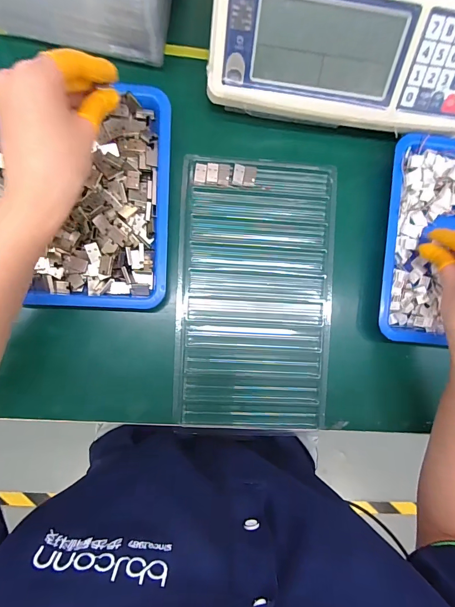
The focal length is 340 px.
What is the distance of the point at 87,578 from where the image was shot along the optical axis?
171 mm

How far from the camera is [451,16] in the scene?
1.065 feet

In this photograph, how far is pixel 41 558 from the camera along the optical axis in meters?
0.177

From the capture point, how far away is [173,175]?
38.0cm

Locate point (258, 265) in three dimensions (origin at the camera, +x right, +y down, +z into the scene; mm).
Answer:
(35, -39, 382)

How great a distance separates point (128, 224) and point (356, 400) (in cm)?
31.4

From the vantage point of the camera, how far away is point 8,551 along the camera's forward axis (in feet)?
0.575

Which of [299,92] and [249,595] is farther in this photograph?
[299,92]

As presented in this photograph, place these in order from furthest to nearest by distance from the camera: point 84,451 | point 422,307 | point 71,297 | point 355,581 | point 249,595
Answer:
point 84,451
point 422,307
point 71,297
point 355,581
point 249,595

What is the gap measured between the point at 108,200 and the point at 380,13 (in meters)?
0.296

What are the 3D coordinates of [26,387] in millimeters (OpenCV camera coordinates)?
(-214, 91, 354)

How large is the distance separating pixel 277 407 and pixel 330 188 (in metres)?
0.246

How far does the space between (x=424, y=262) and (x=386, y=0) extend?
237 millimetres

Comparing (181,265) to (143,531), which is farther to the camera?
(181,265)

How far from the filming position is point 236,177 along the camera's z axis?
1.223 feet

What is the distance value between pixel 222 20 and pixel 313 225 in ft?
0.649

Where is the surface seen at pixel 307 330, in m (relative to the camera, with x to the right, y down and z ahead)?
(0.089, 0.032, 0.372)

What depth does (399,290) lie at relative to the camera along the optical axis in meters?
0.368

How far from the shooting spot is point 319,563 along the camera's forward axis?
7.88 inches

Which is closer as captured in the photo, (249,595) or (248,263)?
(249,595)

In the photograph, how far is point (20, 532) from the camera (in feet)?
0.624

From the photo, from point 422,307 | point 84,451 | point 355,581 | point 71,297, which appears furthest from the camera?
point 84,451

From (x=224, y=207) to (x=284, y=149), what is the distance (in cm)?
9.5
